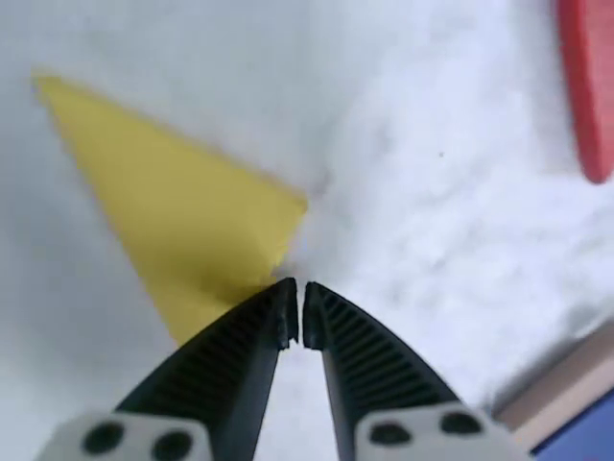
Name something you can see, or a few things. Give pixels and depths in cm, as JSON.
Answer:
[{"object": "yellow triangle", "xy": [182, 217], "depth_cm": 12.3}]

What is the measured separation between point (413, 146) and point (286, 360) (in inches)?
3.04

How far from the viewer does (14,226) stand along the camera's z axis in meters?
0.13

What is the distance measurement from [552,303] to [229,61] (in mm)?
112

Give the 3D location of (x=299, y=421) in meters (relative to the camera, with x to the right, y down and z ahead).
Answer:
(-0.001, 0.067, 0.149)

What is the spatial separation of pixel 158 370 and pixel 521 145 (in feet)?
0.33

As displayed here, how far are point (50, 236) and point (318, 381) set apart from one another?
9.3 centimetres

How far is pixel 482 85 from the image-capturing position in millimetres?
107

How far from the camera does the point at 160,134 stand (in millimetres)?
115

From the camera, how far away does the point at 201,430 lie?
0.07 meters

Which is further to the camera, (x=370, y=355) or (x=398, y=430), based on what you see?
(x=370, y=355)

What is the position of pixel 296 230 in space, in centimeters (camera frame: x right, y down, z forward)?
(-0.1, 0.2, 12.3)

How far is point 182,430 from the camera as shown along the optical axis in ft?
0.24

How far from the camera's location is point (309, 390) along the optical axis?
0.473 ft

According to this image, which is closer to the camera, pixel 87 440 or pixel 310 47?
pixel 87 440

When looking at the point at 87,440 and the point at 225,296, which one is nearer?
the point at 87,440

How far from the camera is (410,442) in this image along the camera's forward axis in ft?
0.23

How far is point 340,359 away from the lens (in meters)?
0.10
